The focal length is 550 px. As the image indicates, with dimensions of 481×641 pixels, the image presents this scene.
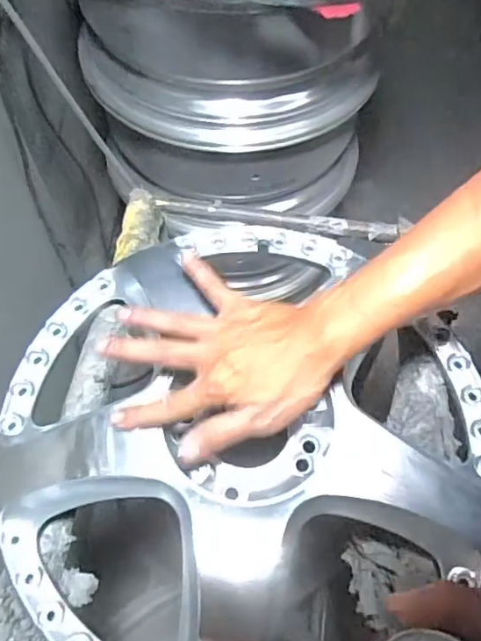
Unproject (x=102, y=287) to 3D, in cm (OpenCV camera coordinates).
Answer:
(-14.1, -3.4, 56.5)

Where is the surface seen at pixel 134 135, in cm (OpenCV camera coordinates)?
(-16.5, -28.9, 86.6)

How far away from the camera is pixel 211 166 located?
2.815ft

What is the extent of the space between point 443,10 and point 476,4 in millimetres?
109

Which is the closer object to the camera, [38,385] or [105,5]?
[38,385]

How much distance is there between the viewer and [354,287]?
40.9 cm

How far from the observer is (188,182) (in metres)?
0.904

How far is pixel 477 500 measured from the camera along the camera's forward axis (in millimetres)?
440

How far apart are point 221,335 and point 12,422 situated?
0.698ft

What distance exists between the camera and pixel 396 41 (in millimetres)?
1710

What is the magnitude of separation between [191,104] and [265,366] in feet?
1.637

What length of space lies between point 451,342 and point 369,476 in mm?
174

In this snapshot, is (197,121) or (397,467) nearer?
(397,467)

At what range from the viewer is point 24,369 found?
0.521m

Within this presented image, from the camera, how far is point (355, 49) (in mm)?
780

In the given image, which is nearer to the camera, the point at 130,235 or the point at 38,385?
the point at 38,385

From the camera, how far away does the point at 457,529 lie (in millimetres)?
426

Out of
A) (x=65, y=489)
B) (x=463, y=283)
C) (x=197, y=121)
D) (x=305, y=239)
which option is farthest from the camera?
(x=197, y=121)

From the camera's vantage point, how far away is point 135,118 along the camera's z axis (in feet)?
2.707

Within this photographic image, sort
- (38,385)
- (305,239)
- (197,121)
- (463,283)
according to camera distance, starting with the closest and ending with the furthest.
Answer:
1. (463,283)
2. (38,385)
3. (305,239)
4. (197,121)

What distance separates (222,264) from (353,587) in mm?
336

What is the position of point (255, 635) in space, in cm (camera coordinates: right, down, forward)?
(1.3, 26.5, 46.8)

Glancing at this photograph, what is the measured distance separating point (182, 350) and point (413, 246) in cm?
19.4
